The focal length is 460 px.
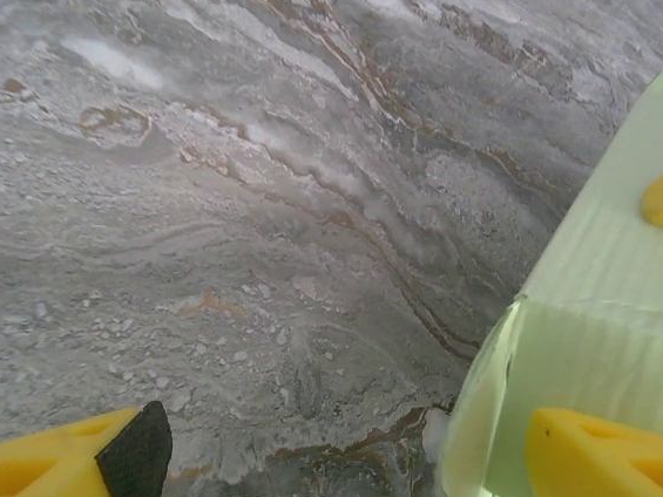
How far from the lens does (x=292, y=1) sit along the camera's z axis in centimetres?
21.9

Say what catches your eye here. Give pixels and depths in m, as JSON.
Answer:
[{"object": "box", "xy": [613, 307], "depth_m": 0.088}]

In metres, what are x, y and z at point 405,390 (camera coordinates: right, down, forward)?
(0.028, 0.053, 0.170)

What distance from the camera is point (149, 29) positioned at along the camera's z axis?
0.578ft

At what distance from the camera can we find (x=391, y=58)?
238 mm

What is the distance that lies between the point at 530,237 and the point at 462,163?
5.3 cm

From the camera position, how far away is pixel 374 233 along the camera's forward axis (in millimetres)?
191

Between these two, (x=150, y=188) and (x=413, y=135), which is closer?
(x=150, y=188)

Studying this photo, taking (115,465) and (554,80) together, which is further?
(554,80)

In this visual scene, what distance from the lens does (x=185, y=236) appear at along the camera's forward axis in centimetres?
15.3

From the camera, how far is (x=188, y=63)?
179 mm

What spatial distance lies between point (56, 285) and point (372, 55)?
0.582ft

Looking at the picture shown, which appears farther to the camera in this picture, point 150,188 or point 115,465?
point 150,188

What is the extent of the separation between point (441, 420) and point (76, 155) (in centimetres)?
15.7

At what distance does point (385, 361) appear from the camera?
17.1 cm

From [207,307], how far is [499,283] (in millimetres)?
137

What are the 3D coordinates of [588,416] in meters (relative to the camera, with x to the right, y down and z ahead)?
(0.046, 0.030, 0.081)

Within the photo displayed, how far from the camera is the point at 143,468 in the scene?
83 millimetres
